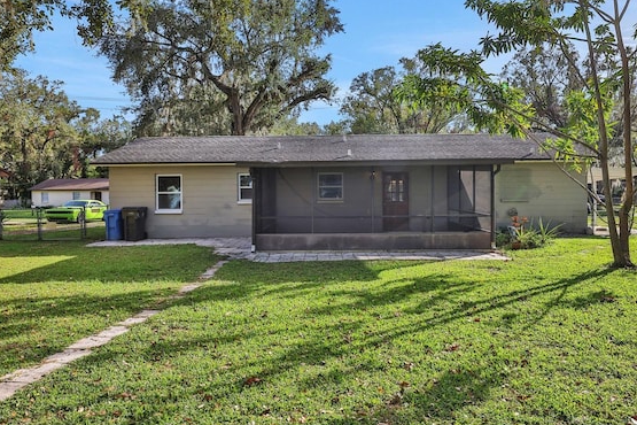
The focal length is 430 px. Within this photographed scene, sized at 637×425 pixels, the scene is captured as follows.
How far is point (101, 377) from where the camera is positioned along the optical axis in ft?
12.5

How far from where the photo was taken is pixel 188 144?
14817 mm

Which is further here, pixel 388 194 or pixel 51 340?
pixel 388 194

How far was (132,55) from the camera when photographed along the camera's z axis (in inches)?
782

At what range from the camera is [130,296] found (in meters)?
6.59

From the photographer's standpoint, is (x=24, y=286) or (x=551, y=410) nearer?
(x=551, y=410)

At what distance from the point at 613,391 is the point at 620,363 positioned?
643 millimetres

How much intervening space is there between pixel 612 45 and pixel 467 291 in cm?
584

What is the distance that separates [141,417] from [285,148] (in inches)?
442

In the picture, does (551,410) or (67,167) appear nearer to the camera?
(551,410)

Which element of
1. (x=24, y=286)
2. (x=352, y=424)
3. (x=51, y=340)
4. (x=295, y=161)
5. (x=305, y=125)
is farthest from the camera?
(x=305, y=125)

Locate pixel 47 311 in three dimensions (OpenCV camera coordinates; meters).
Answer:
(-3.60, 1.32, 5.84)

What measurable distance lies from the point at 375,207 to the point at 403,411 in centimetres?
1022

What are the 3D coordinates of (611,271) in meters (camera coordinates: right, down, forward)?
(5.31, 1.07, 7.80)

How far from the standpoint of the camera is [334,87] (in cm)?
2458

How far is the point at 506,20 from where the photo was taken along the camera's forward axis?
7732 millimetres

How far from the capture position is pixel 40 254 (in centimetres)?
1108

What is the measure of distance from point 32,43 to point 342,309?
6706 mm

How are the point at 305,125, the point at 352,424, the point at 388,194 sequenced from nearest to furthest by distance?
the point at 352,424
the point at 388,194
the point at 305,125

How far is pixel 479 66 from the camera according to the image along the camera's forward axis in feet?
26.6

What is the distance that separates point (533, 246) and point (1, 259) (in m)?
13.0

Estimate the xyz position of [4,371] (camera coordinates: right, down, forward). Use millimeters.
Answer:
(-2814, 1421, 3949)

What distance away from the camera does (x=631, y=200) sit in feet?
26.5
